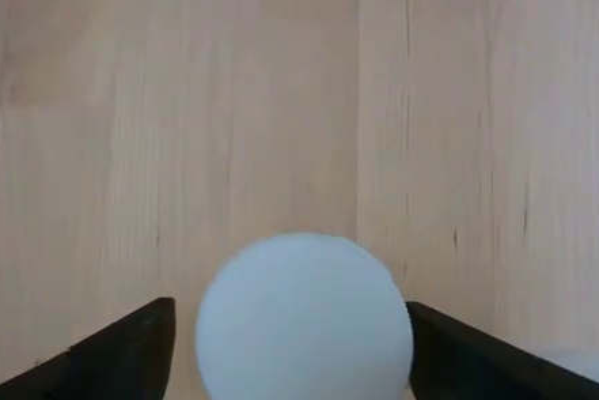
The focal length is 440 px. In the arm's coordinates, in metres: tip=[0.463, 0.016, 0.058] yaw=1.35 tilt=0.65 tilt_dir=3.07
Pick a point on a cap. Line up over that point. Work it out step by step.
Cap: at (304, 342)
Spot straight below the gripper: (288, 323)
Offset right in the picture ≈ 0.004 m
Offset up in the picture ≈ -0.004 m
Picture right, in the arm's axes = (cos(yaw), sin(yaw)) = (cos(1.35), sin(1.35)) = (0.219, 0.976)
Picture up, in the arm's axes = (-sin(yaw), cos(yaw)) = (-0.976, 0.219)
Move = offset right · picture right + offset up · picture up = 0.004 · (0.219, 0.976) + (-0.004) · (-0.976, 0.219) = (0.005, 0.003) m
Goal = tip + move = (0.463, 0.016) + (0.005, 0.003) = (0.468, 0.019) m
Distance to move = √(0.005² + 0.003²) = 0.006 m
Lined up before the move (within 0.02 m)? 0.006 < 0.02, so yes
